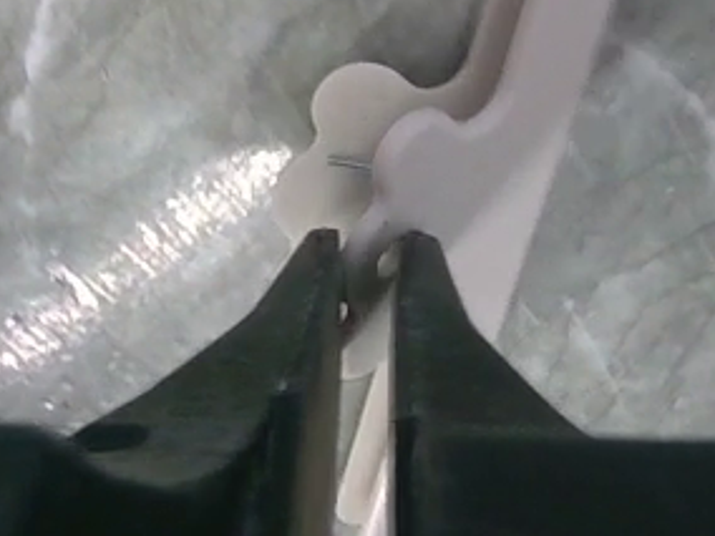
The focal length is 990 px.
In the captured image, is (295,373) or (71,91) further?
(71,91)

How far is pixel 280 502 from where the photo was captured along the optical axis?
0.219 feet

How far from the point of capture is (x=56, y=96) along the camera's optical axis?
6.41 inches

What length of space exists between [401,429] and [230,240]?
0.101 m

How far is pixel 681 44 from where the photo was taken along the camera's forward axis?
0.160 metres

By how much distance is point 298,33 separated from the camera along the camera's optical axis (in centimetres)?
15.8

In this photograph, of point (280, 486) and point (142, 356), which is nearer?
point (280, 486)

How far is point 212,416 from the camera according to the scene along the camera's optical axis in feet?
0.275

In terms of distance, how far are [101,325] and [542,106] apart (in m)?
0.090

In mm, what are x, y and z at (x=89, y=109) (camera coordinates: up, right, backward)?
(26, -44, -164)

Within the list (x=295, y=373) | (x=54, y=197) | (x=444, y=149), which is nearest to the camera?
(x=295, y=373)

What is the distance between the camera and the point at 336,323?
10.7 cm

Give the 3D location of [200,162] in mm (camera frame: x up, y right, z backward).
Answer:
(18, -27, -170)

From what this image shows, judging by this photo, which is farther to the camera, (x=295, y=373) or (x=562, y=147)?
(x=562, y=147)

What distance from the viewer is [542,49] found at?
0.152 meters

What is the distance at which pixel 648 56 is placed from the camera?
161mm

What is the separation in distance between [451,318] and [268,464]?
0.136ft

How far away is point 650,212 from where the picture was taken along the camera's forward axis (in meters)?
0.177

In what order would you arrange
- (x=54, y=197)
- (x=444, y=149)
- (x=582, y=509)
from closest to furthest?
1. (x=582, y=509)
2. (x=444, y=149)
3. (x=54, y=197)

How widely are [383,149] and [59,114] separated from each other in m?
0.056

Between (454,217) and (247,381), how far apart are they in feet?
0.241

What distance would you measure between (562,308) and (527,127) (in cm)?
4.4

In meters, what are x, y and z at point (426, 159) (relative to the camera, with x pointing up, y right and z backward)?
(0.017, 0.011, -0.149)
